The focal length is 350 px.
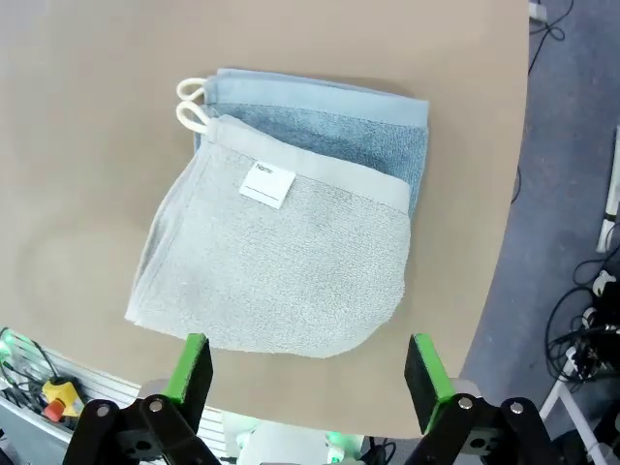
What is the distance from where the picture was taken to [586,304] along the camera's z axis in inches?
45.46

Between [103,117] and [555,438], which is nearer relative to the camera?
[103,117]

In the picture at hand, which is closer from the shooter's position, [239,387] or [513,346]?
[239,387]

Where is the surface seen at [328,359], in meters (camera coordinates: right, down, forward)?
(0.016, 0.114, 0.320)

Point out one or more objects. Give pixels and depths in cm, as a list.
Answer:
- small white tag [267, 185]: 22.5 cm
- pale grey towel [275, 262]: 22.3 cm
- blue towel [340, 120]: 23.4 cm

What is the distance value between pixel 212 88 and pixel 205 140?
4.3 cm

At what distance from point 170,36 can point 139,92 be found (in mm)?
57

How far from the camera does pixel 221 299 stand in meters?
0.224

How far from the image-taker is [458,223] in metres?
0.266

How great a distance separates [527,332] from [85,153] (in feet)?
5.054

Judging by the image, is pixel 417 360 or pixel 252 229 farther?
pixel 252 229

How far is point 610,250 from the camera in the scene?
3.494 feet

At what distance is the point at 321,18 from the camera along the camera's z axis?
0.231 m

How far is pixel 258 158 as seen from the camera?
0.229 meters

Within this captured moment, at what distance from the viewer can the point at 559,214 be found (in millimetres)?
1074

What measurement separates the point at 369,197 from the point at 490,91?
0.449 ft

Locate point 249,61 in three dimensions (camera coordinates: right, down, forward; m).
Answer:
(-0.049, -0.139, 0.248)

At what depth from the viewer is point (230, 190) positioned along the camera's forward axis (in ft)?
0.747
